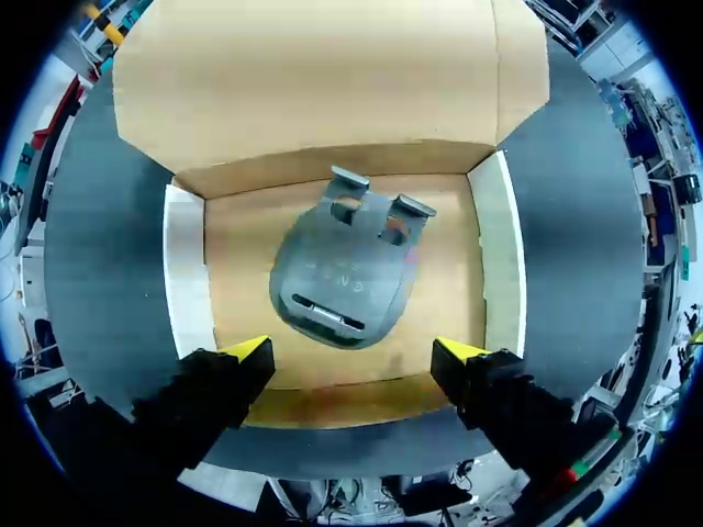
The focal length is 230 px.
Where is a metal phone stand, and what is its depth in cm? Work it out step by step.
Pixel: (345, 273)
Opposite edges: (286, 234), (411, 290)
Apparent span = √((411 - 286)² + (290 - 234)²) = 137 px
True span ≈ 7.8 cm
Distance from the camera = focal length · true span / apparent span = 230 · 7.8 / 137 = 13.1 cm
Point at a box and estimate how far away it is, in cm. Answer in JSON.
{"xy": [186, 265], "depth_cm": 11.4}
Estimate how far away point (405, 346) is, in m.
0.135
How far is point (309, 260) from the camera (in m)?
0.121
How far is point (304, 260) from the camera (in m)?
0.121
